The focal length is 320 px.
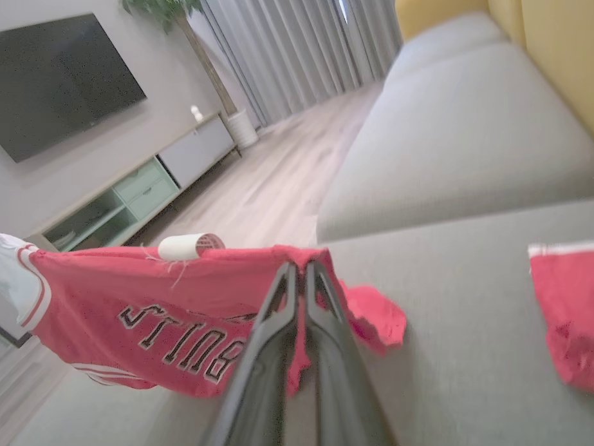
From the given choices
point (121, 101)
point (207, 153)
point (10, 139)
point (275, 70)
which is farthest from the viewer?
point (275, 70)

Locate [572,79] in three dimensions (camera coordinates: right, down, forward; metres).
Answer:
(0.599, -0.313, 0.684)

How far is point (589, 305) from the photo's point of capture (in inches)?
9.49

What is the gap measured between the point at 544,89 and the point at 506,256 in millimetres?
616

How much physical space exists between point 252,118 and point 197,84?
0.99 metres

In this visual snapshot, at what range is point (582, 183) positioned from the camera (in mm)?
495

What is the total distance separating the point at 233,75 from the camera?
399.8 cm

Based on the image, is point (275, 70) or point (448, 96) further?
point (275, 70)

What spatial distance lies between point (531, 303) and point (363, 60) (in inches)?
142.39

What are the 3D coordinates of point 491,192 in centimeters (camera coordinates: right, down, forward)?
(33.9, -5.3, 54.9)

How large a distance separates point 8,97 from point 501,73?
2.55m

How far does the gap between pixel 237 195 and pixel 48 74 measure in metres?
1.47

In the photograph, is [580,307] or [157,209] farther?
[157,209]

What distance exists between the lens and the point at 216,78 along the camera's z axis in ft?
11.05

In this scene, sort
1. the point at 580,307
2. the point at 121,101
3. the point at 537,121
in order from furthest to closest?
the point at 121,101 → the point at 537,121 → the point at 580,307

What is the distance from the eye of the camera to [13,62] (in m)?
1.97

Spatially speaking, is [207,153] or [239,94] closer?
[207,153]

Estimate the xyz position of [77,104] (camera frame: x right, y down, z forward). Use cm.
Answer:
(-154.4, -83.6, 225.7)

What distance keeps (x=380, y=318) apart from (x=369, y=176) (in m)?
0.47

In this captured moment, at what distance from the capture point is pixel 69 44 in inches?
90.18

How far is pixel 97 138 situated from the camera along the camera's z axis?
2407mm

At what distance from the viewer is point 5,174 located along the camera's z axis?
1.88 meters

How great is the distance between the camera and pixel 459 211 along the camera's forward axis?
22.63 inches
